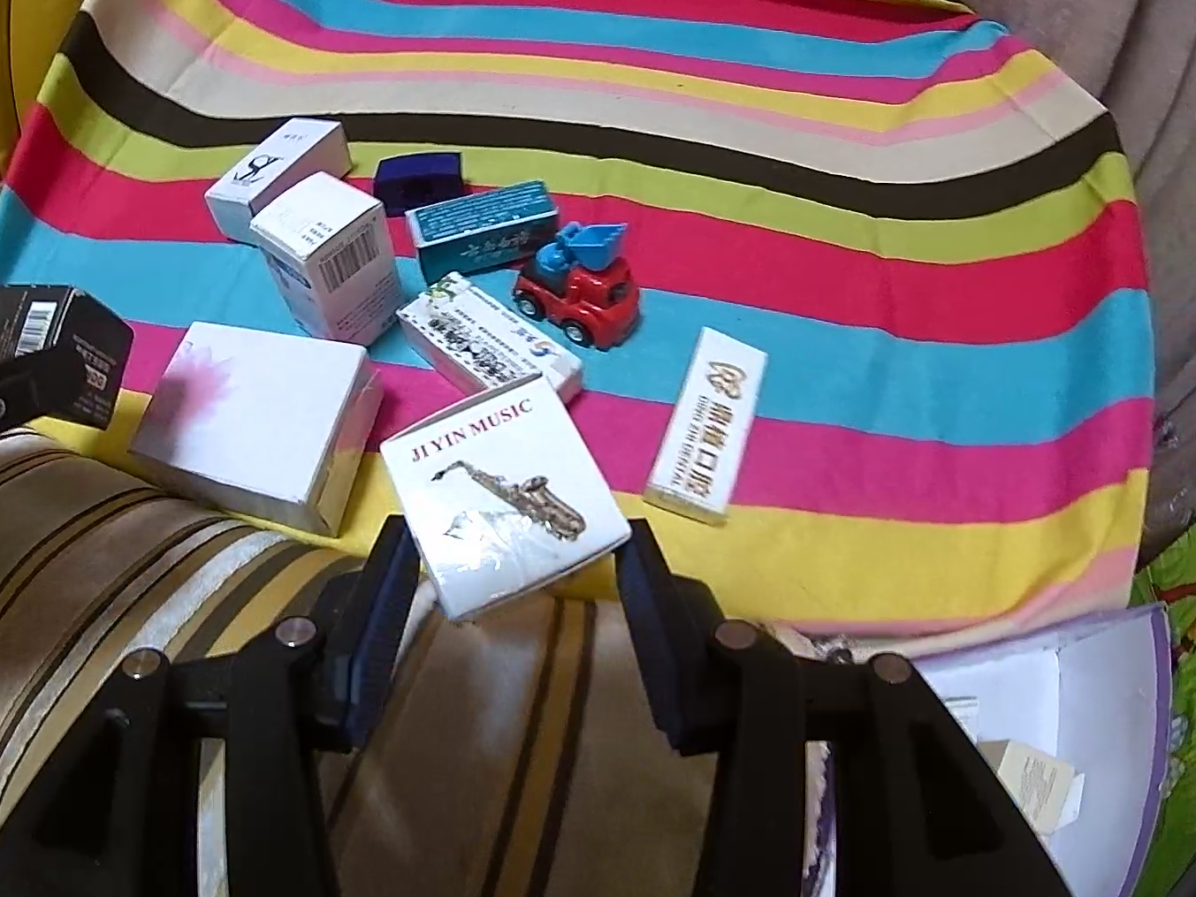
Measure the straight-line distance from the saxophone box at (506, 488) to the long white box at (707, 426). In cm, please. ~11.8 cm
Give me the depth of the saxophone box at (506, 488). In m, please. ~0.105 m
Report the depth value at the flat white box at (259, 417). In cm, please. ~18.0 cm
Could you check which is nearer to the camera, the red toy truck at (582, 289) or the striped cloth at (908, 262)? the red toy truck
